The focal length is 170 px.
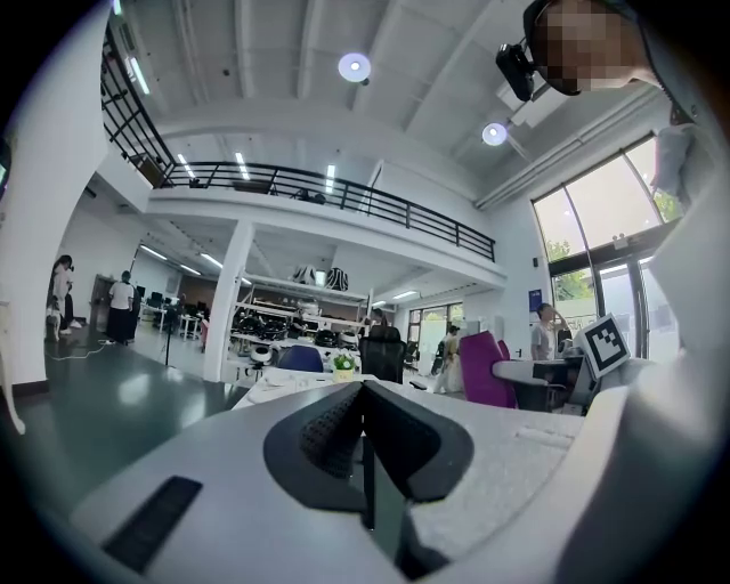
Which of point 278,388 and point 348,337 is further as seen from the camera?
point 348,337

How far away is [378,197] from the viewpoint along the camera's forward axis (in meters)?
3.125

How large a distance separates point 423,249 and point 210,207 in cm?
362.6

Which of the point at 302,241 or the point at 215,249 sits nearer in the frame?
the point at 302,241

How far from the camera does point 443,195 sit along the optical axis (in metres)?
3.722

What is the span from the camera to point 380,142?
3.393 m

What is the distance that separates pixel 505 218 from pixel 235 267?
5.853m

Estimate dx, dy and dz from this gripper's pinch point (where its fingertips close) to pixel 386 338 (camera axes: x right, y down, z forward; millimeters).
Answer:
(238, 413, 1648)

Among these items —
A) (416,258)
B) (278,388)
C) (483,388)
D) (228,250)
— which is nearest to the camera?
(483,388)

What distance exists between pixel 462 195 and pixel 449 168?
843 mm

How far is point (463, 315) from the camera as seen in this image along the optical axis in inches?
171.86

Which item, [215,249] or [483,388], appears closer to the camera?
[483,388]

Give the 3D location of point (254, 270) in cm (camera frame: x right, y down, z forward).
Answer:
(-333.6, -70.8, 482.9)

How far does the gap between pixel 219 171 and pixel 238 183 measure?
1.793 ft

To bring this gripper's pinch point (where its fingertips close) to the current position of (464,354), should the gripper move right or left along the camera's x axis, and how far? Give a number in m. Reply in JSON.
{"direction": "right", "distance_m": 0.162}

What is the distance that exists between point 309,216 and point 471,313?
4.417 m

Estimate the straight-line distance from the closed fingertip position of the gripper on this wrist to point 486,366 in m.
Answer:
0.215

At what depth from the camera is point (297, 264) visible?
14.249ft

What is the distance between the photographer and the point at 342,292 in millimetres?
2487

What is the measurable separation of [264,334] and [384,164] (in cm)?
422.5

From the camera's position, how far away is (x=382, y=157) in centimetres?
335.0

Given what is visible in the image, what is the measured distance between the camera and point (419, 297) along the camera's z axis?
15.898ft

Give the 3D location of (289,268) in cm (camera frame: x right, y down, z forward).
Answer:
(-212.3, -72.6, 474.5)

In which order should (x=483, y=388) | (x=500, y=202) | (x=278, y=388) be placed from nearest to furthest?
(x=483, y=388) → (x=278, y=388) → (x=500, y=202)

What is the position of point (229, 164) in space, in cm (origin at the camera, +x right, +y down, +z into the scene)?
(-253.9, -247.5, 234.7)

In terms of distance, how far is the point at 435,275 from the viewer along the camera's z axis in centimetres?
388.5

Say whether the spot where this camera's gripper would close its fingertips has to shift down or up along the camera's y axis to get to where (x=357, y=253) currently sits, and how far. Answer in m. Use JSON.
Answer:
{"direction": "up", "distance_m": 0.832}
